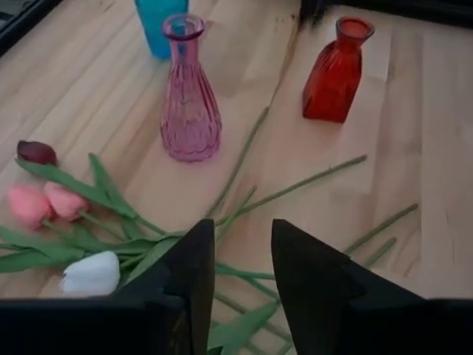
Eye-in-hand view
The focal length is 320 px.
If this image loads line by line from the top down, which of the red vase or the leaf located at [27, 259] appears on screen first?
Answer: the red vase
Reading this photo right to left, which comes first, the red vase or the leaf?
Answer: the red vase
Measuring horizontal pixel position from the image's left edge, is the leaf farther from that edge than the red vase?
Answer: no
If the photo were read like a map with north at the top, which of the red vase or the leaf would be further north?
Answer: the red vase
